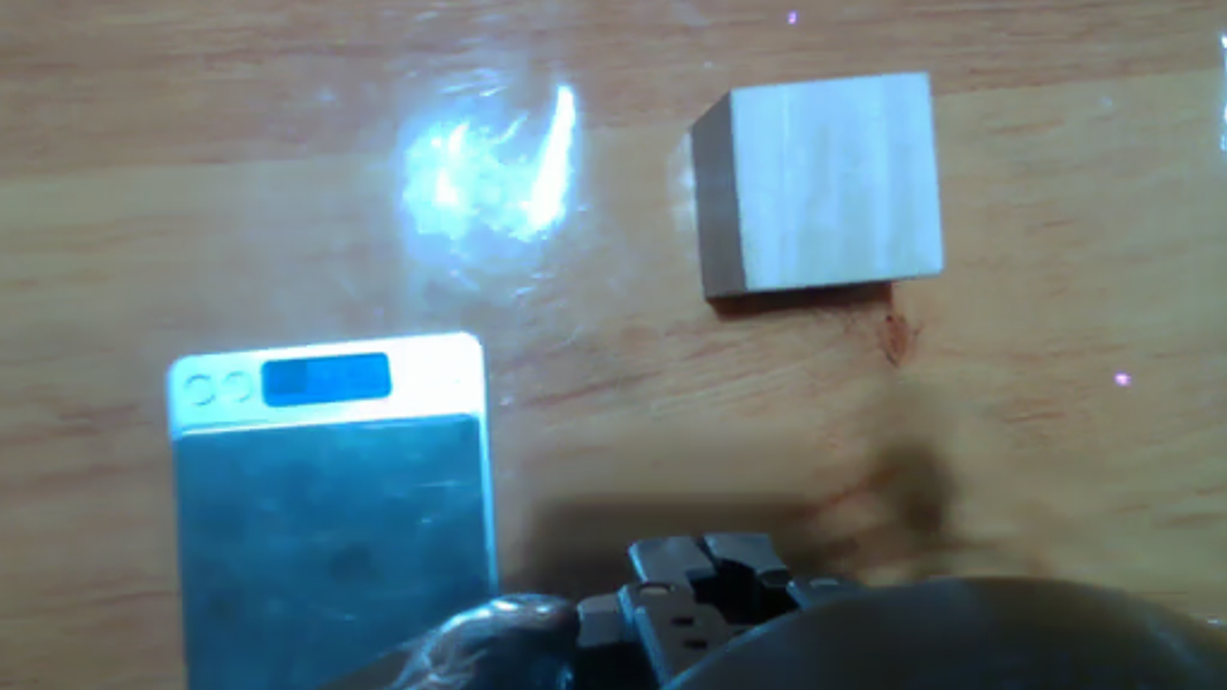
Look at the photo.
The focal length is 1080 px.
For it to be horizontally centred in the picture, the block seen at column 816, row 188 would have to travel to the left.
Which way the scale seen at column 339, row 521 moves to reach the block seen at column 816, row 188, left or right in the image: right.
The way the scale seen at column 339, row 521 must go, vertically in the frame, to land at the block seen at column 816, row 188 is up.
